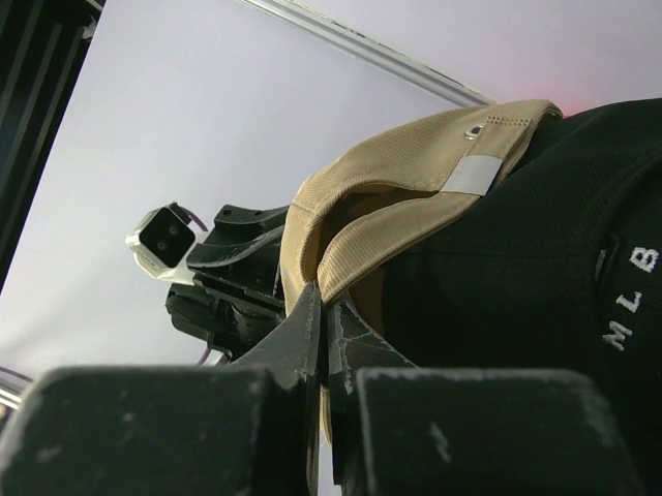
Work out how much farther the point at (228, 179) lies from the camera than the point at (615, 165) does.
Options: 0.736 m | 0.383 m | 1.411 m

0.736 m

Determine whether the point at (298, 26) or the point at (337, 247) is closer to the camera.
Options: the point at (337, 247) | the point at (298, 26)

the point at (337, 247)

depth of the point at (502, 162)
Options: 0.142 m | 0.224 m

0.142 m

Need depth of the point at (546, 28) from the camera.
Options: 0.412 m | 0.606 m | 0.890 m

0.606 m

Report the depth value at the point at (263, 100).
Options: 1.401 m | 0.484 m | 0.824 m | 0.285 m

0.824 m

